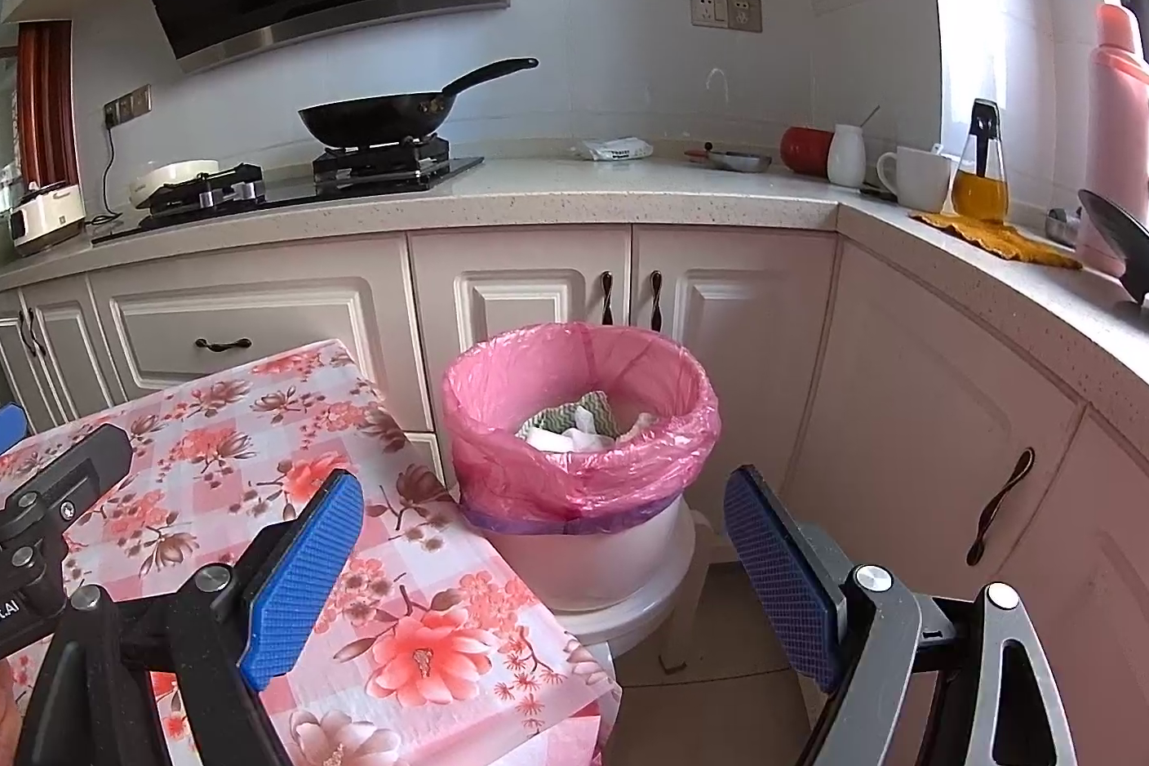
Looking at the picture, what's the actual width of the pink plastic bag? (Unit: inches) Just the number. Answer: 8.3
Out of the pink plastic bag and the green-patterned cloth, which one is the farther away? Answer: green-patterned cloth
